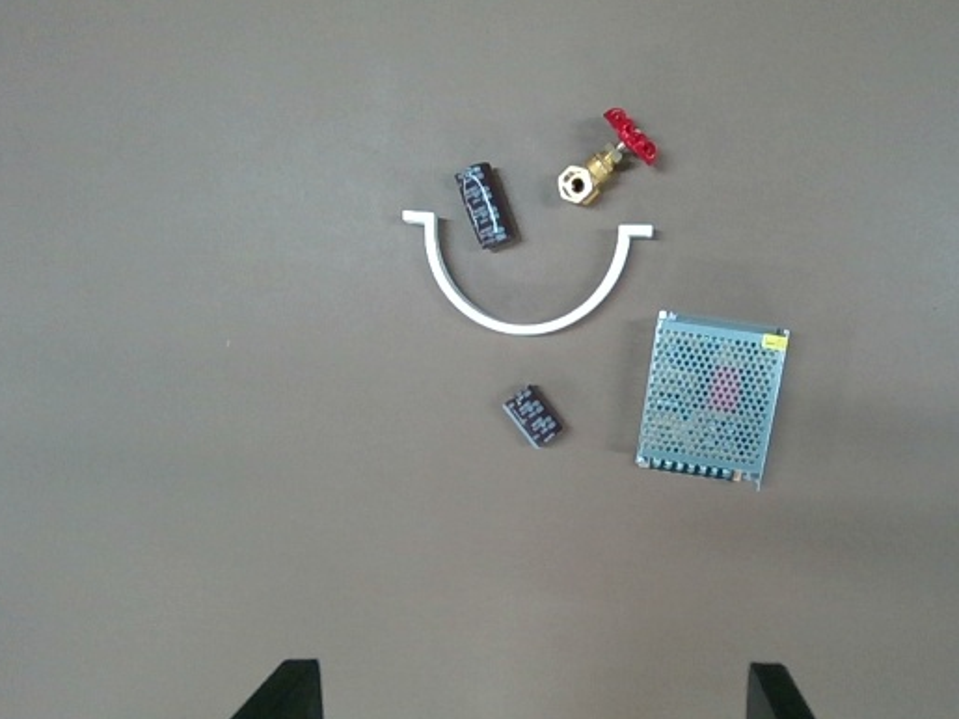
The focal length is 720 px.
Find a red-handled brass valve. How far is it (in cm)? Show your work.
Pixel: (580, 187)
Edge pixels: (566, 201), (638, 128)
Apparent size = sqrt((638 - 566)^2 + (201 - 128)^2) = 103 px
True size ≈ 7.5 cm
Distance = focal length * true size / apparent size = 720 * 7.5 / 103 = 52.4 cm
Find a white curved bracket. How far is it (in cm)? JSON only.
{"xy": [418, 217], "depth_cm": 56.9}
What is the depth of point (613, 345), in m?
0.599
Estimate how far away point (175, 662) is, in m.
0.684
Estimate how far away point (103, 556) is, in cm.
67.0
